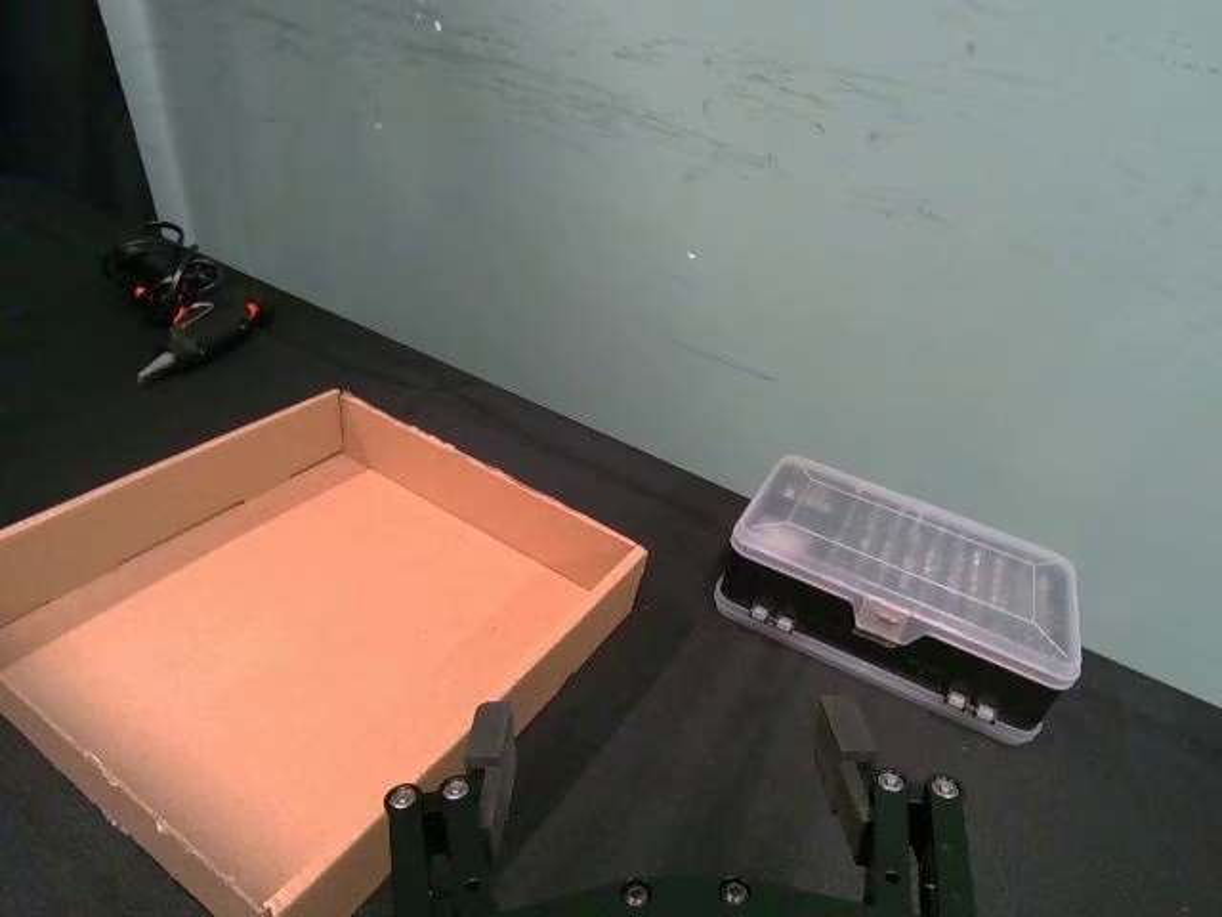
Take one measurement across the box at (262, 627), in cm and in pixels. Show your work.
True size ≈ 20.7 cm
Edges: (99, 805), (436, 440)
Apparent size = √((436 − 99)² + (805 − 440)²) = 497 px
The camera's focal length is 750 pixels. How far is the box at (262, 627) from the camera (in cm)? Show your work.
Depth = focal length × true size ÷ apparent size = 750 × 20.7 ÷ 497 = 31.2 cm
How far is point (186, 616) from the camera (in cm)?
31.7
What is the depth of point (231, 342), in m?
0.507
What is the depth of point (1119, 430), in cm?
57.2
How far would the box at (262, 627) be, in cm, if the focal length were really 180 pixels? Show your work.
Depth = focal length × true size ÷ apparent size = 180 × 20.7 ÷ 497 = 7.5 cm
